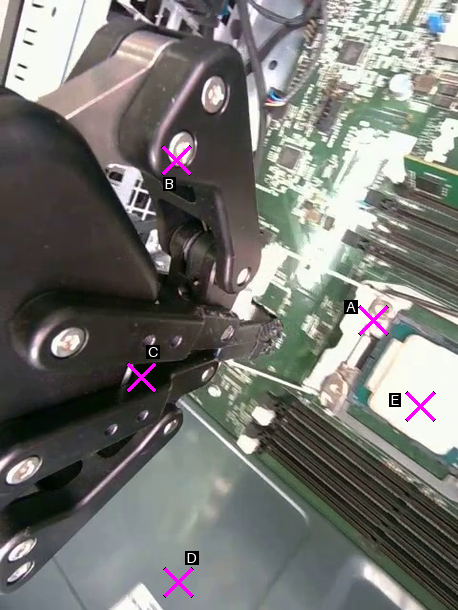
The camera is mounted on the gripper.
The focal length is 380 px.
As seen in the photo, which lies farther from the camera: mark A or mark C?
mark A

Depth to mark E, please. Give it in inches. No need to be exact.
7

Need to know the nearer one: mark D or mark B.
mark B

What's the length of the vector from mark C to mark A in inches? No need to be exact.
5

